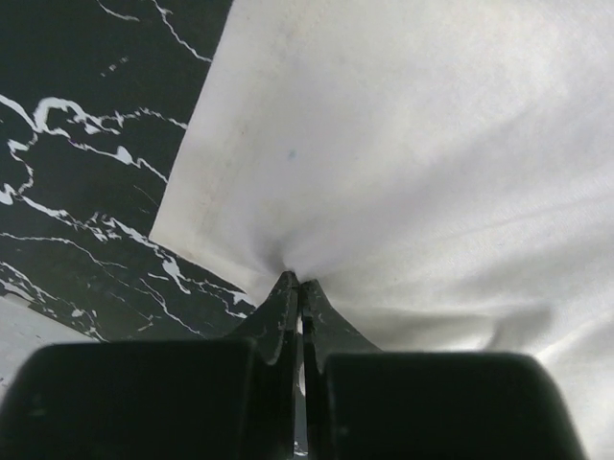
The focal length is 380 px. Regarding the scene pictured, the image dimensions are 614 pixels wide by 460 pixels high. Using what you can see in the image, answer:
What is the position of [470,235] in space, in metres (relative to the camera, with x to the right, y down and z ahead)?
(0.052, 0.001, 0.120)

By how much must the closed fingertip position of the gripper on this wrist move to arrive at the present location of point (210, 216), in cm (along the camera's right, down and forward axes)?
(-3.7, -2.6, 0.0)

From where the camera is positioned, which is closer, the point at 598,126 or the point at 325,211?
the point at 598,126

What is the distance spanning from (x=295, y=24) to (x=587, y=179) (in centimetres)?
9.0

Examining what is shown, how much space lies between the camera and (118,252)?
182 mm

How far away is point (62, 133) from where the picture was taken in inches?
5.85

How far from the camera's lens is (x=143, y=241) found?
17.0 cm

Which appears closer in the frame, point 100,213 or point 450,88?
point 450,88

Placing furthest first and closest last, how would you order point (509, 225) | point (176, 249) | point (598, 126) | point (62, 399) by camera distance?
point (176, 249) > point (509, 225) > point (598, 126) > point (62, 399)

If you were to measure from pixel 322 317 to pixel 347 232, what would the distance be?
44 millimetres

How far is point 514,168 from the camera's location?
0.345 feet

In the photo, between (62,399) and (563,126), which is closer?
(62,399)

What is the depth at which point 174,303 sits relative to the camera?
0.191m

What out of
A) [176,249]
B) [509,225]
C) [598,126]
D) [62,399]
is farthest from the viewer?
[176,249]

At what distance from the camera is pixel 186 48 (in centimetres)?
11.2

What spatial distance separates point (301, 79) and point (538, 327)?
0.378 ft

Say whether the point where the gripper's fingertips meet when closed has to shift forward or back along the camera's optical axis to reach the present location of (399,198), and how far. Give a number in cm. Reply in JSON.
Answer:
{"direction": "back", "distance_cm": 2.9}

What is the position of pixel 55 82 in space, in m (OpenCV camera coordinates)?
(-0.093, -0.055, 0.135)

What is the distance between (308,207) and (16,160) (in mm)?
138

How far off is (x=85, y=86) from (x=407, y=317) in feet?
0.480

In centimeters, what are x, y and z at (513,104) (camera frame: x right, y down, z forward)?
(5.4, -3.4, 9.7)

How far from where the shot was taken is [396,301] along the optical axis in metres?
0.144

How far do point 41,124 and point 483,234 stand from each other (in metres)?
0.172

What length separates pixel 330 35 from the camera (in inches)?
3.93

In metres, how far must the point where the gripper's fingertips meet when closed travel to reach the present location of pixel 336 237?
0.026

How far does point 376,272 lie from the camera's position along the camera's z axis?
0.457 feet

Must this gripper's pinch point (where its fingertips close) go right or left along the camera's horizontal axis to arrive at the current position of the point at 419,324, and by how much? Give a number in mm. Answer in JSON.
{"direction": "right", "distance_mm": 45}
